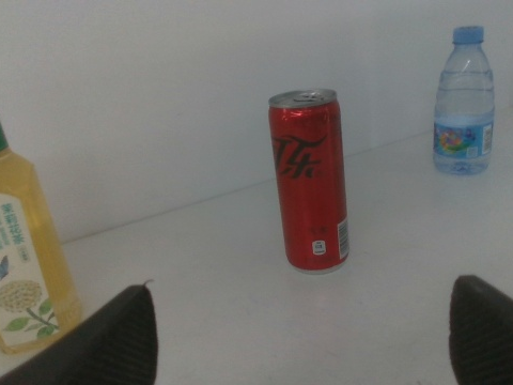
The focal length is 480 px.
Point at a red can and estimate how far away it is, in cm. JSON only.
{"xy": [302, 110], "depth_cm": 34.9}
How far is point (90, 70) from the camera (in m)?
0.475
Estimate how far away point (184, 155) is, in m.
0.552
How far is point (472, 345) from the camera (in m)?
0.105
